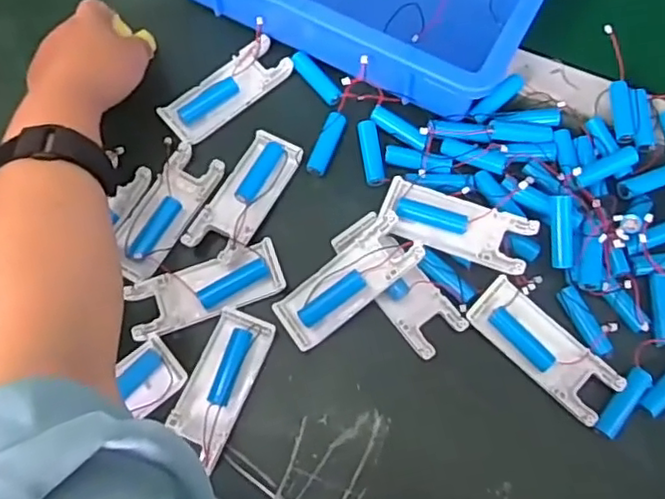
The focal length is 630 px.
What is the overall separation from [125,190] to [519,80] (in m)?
0.310

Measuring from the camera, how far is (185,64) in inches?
20.08

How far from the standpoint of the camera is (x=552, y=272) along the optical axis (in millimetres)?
433

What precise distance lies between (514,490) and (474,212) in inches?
7.20

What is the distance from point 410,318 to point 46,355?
226 millimetres

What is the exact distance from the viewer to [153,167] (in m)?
0.474

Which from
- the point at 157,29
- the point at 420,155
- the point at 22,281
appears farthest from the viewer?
the point at 157,29

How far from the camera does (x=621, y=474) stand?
1.298 ft

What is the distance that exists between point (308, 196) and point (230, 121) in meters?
0.087

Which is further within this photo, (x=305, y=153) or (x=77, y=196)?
(x=305, y=153)

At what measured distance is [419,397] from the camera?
41.7 centimetres

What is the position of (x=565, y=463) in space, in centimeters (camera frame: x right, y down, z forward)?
(15.0, 13.7, 40.0)

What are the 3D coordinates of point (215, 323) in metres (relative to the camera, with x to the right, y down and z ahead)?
(-0.079, 0.050, 0.434)

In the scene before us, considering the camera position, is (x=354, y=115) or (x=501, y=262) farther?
(x=354, y=115)

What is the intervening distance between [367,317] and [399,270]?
0.042 meters

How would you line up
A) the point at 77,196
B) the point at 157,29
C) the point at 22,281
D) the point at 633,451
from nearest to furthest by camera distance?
1. the point at 22,281
2. the point at 77,196
3. the point at 633,451
4. the point at 157,29

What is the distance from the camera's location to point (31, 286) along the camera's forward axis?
312 mm

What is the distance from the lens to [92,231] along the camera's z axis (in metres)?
0.362

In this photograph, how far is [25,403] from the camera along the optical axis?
10.73 inches

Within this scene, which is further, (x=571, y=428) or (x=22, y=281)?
(x=571, y=428)

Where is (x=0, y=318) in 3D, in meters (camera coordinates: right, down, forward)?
(-0.151, 0.031, 0.298)

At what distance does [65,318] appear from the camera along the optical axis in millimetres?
321

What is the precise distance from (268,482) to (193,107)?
0.278 m
